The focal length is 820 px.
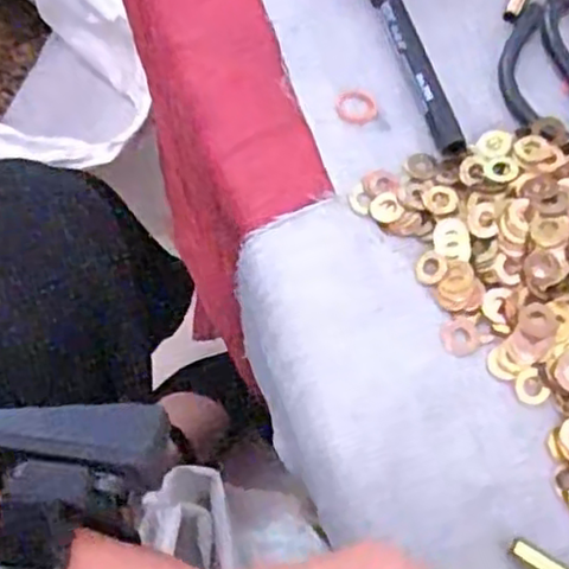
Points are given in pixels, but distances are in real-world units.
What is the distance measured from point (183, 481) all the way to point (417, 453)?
5.63 inches

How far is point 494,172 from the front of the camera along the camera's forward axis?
395mm

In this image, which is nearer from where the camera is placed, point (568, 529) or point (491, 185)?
point (568, 529)

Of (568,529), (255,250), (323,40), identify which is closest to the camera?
(568,529)

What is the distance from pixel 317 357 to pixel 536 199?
0.12 metres

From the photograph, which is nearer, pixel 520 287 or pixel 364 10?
pixel 520 287

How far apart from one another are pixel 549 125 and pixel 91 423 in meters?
0.26

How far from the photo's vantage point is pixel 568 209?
0.37m

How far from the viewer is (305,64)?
0.42 m

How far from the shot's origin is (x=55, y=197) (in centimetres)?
37.9

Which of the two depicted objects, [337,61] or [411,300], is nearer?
[411,300]

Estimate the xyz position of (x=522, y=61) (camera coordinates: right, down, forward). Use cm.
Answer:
(12.2, -11.5, 42.4)

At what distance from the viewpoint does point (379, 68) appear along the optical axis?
0.42m

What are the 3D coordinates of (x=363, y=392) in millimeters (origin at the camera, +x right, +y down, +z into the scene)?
(34, 47, 351)

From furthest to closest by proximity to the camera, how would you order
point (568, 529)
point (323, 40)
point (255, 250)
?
point (323, 40)
point (255, 250)
point (568, 529)

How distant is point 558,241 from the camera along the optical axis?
0.37 metres

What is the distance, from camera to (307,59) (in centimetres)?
42.4

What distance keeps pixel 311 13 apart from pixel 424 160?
102mm

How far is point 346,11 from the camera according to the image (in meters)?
0.43

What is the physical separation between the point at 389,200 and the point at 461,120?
0.185 ft

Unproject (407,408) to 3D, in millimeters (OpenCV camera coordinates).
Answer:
(53, 54, 351)

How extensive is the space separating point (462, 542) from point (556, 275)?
4.93 inches

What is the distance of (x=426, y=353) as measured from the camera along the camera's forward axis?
1.177ft
